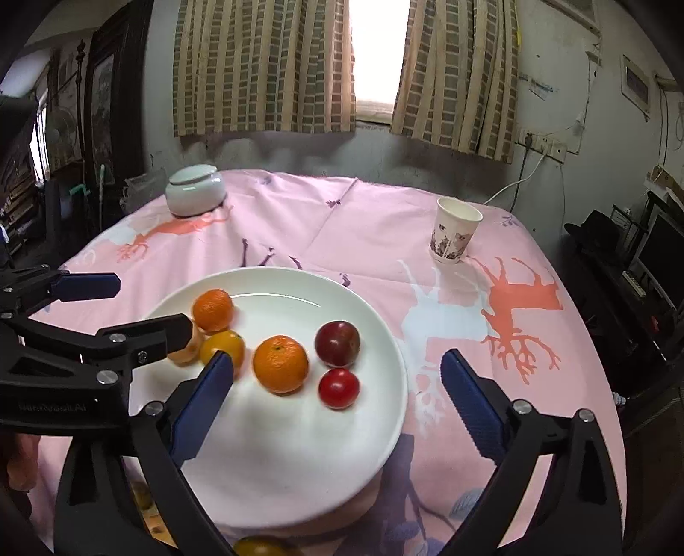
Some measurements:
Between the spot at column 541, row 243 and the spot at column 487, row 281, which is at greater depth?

spot at column 541, row 243

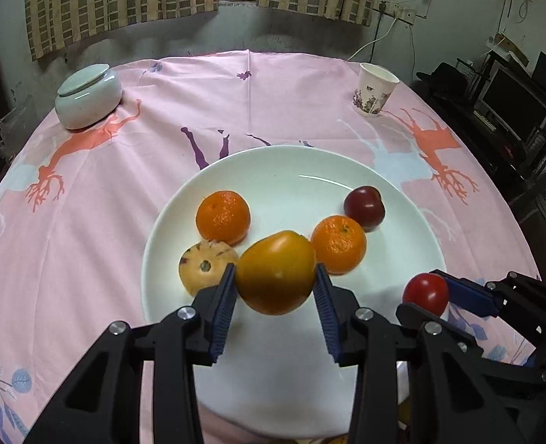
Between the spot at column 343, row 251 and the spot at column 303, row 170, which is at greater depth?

spot at column 303, row 170

